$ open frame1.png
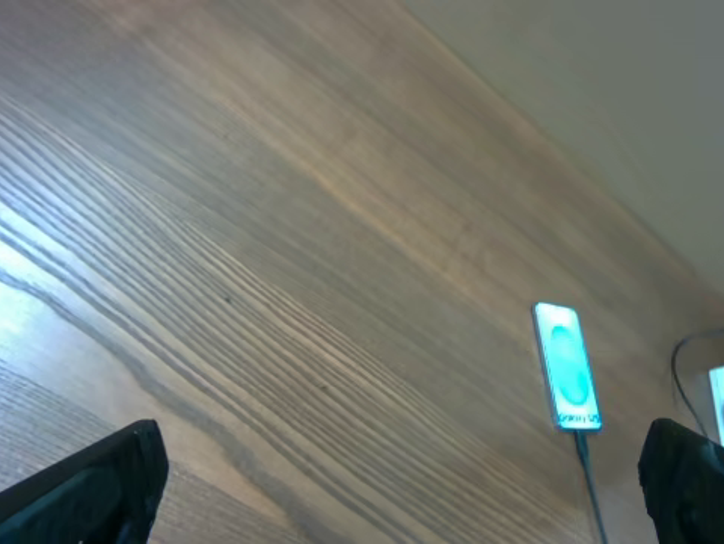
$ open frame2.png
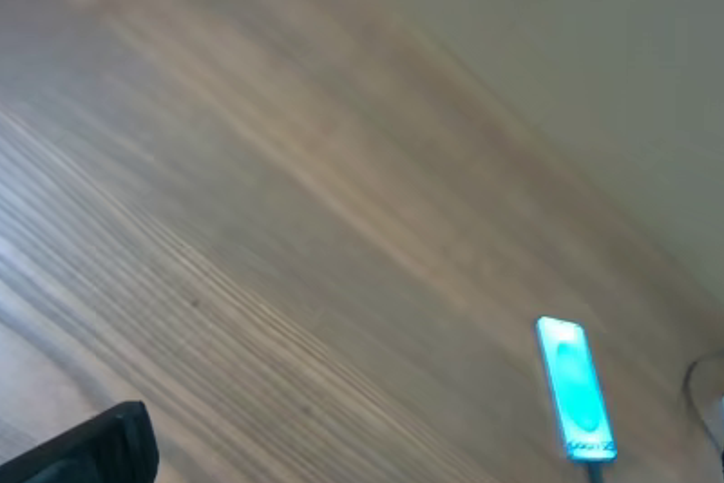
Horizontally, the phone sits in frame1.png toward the right.
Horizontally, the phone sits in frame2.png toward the right.
